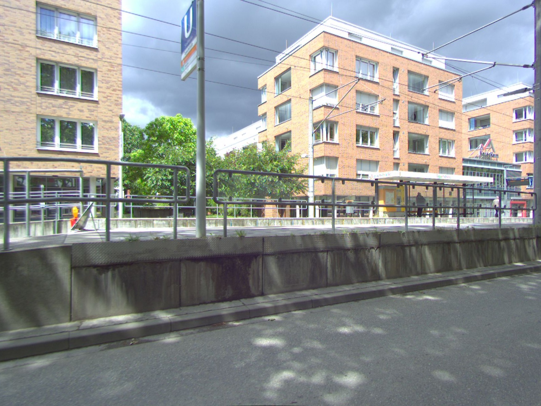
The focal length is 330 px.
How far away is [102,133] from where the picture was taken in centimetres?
1829

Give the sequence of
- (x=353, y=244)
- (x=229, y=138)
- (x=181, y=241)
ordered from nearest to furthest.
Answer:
(x=181, y=241), (x=353, y=244), (x=229, y=138)

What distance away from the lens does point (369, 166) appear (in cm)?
2902

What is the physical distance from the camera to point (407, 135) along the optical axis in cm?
3407

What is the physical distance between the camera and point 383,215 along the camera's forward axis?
17.9 meters

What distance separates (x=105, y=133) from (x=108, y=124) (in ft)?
1.68

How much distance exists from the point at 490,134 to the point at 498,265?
47.2 m

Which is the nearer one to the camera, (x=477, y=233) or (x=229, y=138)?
(x=477, y=233)

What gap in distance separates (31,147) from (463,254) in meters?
19.1

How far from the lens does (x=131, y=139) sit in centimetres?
5593

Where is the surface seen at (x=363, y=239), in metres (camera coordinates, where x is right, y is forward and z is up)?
(1.64, 5.87, -0.61)

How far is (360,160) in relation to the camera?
28570mm

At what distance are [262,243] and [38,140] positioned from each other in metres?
17.5

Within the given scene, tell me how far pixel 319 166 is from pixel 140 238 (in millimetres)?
23474

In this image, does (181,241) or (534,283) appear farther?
(534,283)

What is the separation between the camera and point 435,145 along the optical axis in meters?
33.2

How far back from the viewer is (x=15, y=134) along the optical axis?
16.3 meters

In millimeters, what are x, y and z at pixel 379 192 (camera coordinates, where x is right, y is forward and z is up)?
(6801, 20763, 647)

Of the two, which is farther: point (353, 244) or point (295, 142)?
point (295, 142)

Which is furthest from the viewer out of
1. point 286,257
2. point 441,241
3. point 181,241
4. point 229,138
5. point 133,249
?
point 229,138

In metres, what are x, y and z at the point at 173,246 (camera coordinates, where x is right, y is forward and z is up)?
(-1.21, 4.18, -0.53)

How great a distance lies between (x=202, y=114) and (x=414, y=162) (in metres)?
33.2

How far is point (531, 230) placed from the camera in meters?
8.98
